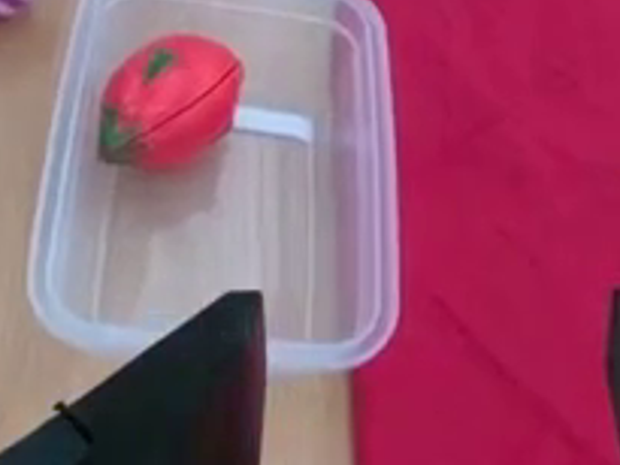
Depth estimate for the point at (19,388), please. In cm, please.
34.4 centimeters

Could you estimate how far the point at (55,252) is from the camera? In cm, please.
32.3 centimeters

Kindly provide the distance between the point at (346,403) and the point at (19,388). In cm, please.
11.6 centimeters

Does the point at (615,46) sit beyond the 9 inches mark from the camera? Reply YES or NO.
YES

